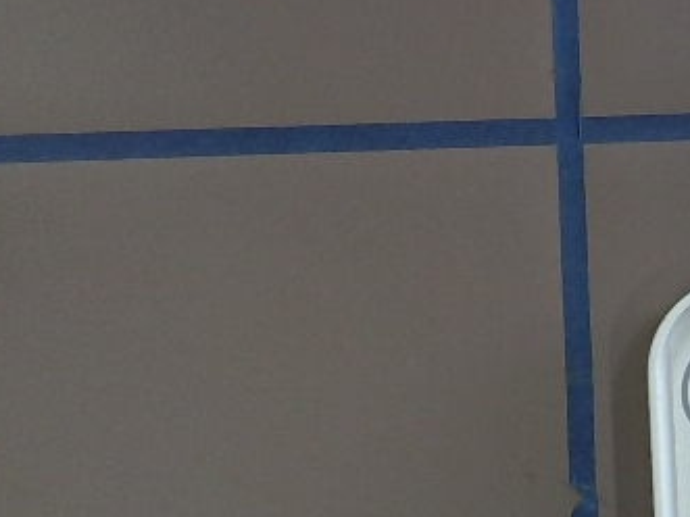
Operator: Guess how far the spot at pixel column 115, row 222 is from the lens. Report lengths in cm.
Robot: The depth is 36.5 centimetres.
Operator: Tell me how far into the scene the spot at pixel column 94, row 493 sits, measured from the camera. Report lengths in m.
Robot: Close to 0.363 metres.
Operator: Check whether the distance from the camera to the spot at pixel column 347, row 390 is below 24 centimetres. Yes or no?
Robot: no
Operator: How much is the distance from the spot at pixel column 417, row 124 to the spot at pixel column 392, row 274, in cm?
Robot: 5.6 centimetres
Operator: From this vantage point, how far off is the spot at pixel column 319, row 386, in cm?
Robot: Looks like 35.8 centimetres.
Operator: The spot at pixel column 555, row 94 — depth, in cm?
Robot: The depth is 35.4 centimetres.
